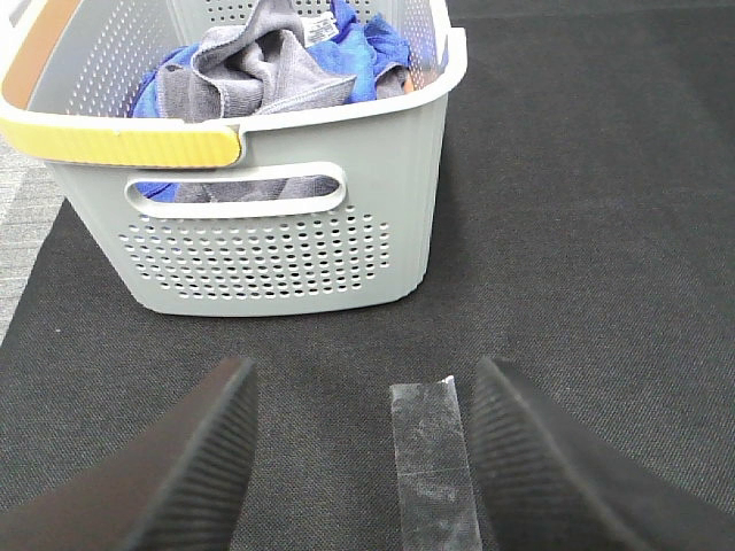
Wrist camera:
does the spot at pixel (x=521, y=224) sit further than 1 m away from the lens

No

Depth to the grey basket at pixel (x=288, y=246), please. (in metres) Roughly is fine. Digits only.

0.36

Could you check if the towel at pixel (x=258, y=63) is closer to the camera than 0.2 m?

No

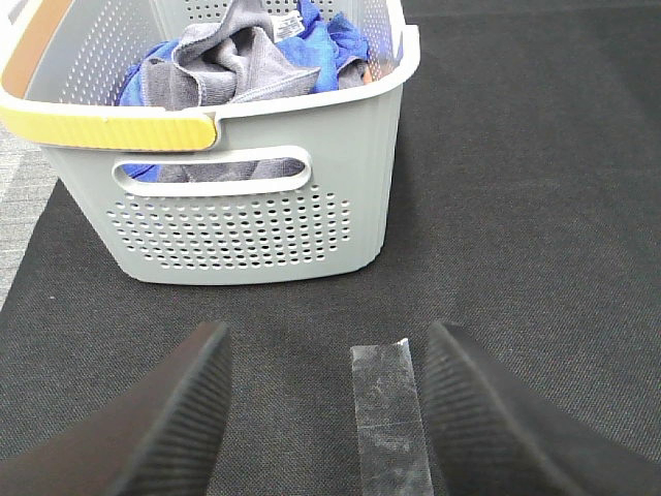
does the spot at pixel (x=74, y=204) sit further than 0.2 m away from the lens

Yes

Depth to the bright blue cloth at pixel (x=336, y=35), please. (in metres) Roughly is fine. Digits only.

0.61

Could you check if the grey towel at pixel (x=232, y=57) is closer to the camera than 0.3 m?

No

